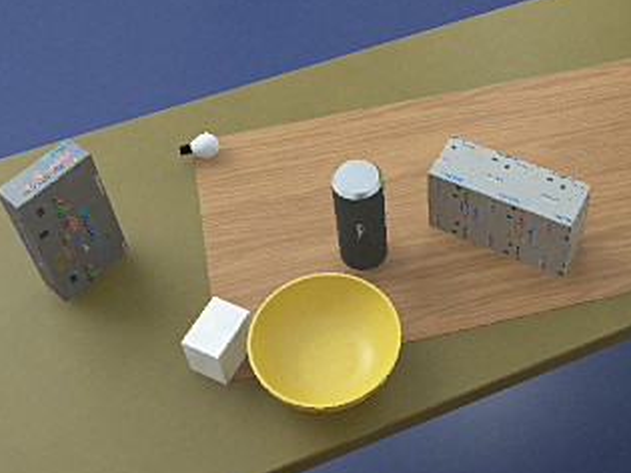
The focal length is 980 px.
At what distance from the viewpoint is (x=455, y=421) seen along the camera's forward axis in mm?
1677

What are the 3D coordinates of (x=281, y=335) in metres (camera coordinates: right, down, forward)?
(-0.034, 0.101, 1.030)

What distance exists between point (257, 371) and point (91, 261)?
250mm

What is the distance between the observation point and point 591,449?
1621 millimetres

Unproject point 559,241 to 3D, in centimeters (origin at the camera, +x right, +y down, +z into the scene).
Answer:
(25.5, 0.6, 100.6)

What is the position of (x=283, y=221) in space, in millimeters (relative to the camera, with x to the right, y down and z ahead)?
(-36, -18, 1138)

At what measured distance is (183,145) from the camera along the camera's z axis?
3.935ft

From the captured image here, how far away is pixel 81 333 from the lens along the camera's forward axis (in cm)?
107.7

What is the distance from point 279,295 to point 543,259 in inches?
11.25

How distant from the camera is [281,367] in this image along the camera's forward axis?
1.014 m

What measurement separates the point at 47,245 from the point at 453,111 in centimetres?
51.0

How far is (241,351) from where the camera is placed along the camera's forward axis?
3.354 feet

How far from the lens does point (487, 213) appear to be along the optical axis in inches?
40.80

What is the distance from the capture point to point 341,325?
104.0 centimetres

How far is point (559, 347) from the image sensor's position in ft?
3.303
